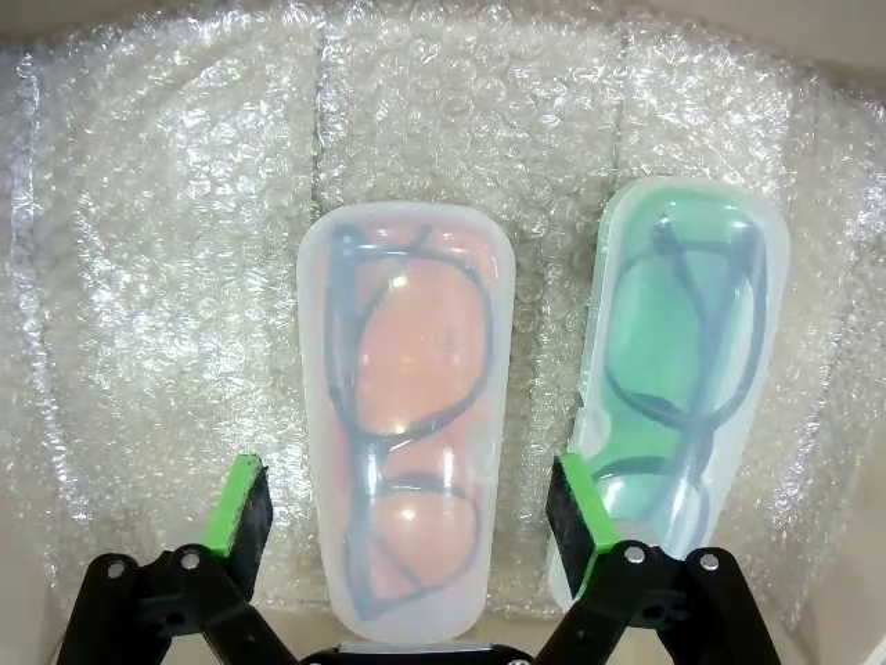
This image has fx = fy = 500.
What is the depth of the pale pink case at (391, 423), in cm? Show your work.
Physical size ≈ 6.6 cm
Edges: (308, 423), (503, 423)
Size in pixels = 503 - 308 = 195 px
Distance = focal length * physical size / size in pixels = 500 * 6.6 / 195 = 16.9 cm
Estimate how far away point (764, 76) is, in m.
0.126
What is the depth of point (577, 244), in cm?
15.0
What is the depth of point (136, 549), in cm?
18.5
